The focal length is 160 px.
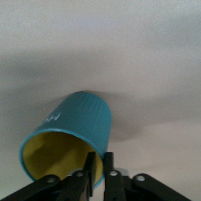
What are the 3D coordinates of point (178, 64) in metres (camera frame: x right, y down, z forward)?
(0.098, -0.046, 0.197)

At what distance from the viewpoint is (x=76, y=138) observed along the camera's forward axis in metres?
0.23

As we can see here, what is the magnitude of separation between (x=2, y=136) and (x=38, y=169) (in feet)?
0.41

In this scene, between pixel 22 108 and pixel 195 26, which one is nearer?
pixel 195 26

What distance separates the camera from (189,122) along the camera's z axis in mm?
230

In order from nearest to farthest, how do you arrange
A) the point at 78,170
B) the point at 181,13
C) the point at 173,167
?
the point at 78,170 → the point at 181,13 → the point at 173,167

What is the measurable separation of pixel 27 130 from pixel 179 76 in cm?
22.8

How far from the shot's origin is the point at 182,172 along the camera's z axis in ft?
0.89

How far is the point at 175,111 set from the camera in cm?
22.4

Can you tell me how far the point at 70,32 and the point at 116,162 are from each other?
208 mm

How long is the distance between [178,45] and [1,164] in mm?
324

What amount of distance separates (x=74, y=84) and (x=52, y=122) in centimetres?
8.2

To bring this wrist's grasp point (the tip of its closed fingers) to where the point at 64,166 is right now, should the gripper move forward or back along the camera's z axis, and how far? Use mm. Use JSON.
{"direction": "forward", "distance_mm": 22}

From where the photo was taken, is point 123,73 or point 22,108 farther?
point 22,108

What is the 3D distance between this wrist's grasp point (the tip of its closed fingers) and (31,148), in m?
0.07

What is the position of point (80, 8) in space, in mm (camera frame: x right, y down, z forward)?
(-22, -101, 179)

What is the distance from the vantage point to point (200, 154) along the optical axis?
0.25 meters

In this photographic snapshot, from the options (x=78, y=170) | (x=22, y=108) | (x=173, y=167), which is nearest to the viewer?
(x=78, y=170)

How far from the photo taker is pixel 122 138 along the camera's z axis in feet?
0.81

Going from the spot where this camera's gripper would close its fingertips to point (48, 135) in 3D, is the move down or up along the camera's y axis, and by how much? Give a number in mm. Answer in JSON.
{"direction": "up", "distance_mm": 19}

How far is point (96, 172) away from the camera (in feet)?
0.51

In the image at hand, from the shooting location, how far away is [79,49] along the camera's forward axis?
19.7cm

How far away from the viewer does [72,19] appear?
184 millimetres

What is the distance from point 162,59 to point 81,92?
0.11m

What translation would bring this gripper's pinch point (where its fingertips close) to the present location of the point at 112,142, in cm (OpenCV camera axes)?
(1.8, 0.5, 8.7)

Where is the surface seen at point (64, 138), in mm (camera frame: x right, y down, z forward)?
(-48, 50, 218)

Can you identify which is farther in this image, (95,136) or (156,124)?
(156,124)
